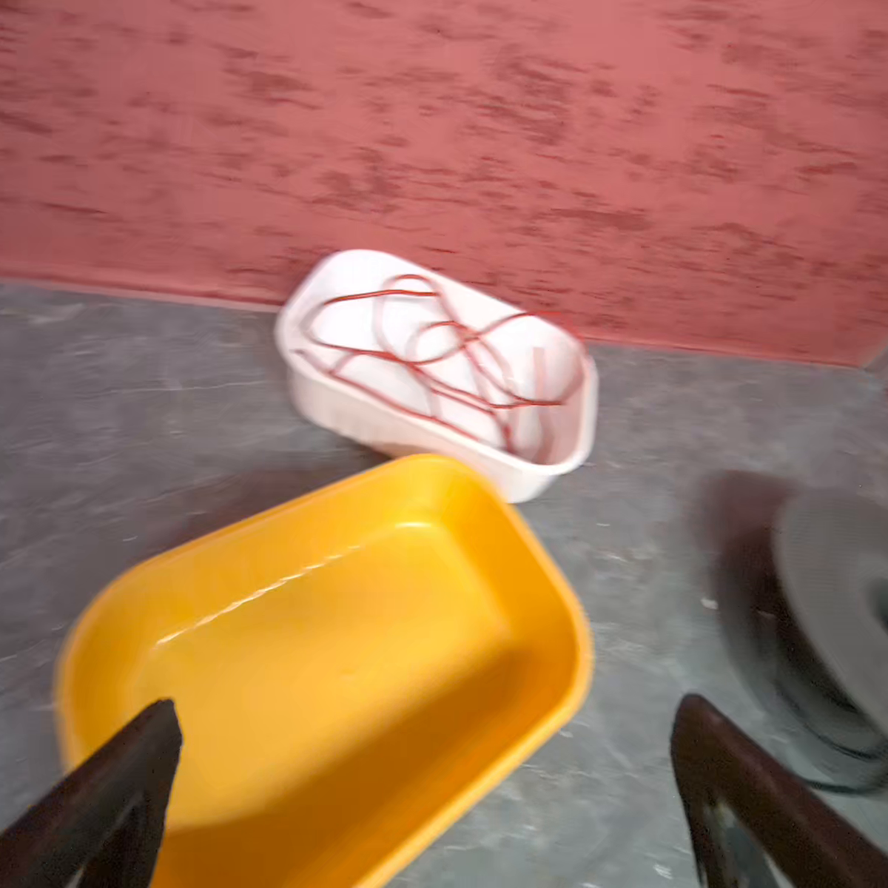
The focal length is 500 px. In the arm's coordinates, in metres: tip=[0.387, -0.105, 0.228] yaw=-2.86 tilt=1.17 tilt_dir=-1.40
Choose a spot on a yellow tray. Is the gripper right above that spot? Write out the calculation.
Yellow tray: pixel (364, 645)
Spot straight below the gripper: (313, 829)
Offset right in the image ≈ 0.020 m
Offset up in the image ≈ 0.087 m
Image right, in the arm's axes = (cos(yaw), sin(yaw)) = (cos(-2.86), sin(-2.86)) = (-0.961, -0.278)
Image up, in the arm's axes = (-sin(yaw), cos(yaw)) = (0.278, -0.961)
Move = offset right * image right + offset up * image up = 0.020 * (-0.961, -0.278) + 0.087 * (0.278, -0.961) = (0.005, -0.089) m
Goal = tip + move = (0.387, -0.105) + (0.005, -0.089) = (0.392, -0.194) m
Length of the move = sqrt(0.005^2 + (-0.089)^2) = 0.089 m
Lined up (within 0.02 m)? 0.089 >= 0.02, so no
